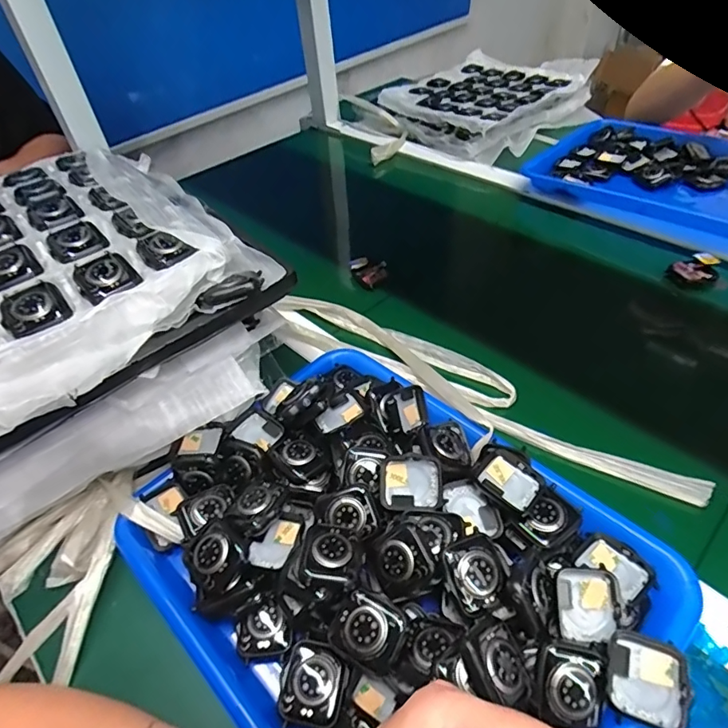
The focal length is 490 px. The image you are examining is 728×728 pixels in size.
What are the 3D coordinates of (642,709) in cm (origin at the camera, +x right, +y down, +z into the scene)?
(14.4, 17.9, 25.2)

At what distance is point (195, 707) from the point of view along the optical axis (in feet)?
1.045

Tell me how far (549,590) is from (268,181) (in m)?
0.925

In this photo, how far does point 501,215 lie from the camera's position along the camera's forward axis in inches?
31.33

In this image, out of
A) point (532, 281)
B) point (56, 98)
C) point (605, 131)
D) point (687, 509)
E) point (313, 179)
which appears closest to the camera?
point (687, 509)

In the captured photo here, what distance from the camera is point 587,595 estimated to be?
11.70 inches

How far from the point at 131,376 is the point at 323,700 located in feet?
0.766

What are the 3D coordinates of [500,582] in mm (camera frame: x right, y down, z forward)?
(81, 130, 289)

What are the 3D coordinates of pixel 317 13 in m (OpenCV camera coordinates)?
(-0.075, -0.565, 0.785)

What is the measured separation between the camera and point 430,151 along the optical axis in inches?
32.15

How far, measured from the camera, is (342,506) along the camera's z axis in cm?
33.4

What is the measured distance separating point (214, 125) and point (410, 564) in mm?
1450

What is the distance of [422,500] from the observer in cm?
33.7

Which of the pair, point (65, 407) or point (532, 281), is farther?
point (532, 281)

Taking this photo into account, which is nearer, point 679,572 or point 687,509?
point 679,572

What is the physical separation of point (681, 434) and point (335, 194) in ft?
2.766

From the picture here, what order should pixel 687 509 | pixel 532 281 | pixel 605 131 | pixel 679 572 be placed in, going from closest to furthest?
pixel 679 572
pixel 687 509
pixel 605 131
pixel 532 281

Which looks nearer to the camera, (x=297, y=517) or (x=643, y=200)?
(x=297, y=517)

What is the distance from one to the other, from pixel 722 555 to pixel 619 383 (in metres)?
0.450

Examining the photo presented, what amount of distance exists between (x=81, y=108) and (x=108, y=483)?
1.617 feet

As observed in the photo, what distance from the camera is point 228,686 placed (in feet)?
0.988

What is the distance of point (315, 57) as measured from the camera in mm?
827

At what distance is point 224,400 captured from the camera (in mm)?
379
